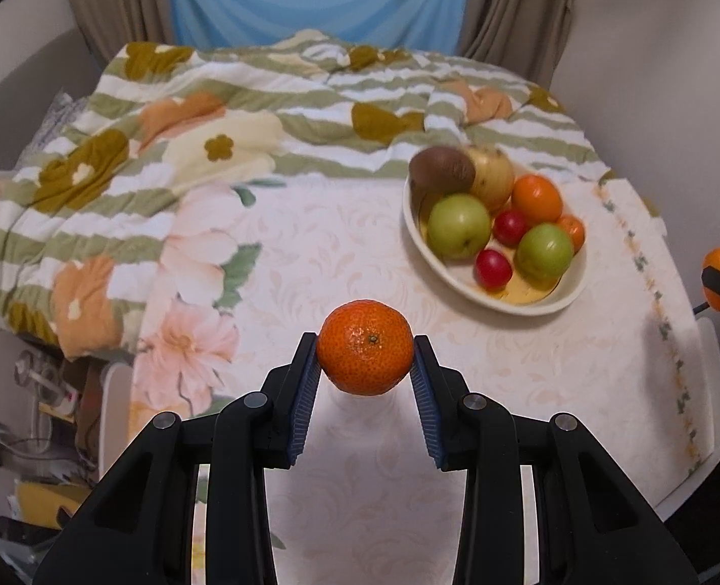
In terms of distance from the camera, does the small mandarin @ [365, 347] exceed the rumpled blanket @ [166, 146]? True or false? False.
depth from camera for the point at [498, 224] 0.269m.
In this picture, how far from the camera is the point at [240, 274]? 0.257m.
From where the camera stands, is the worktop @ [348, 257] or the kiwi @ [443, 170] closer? The kiwi.
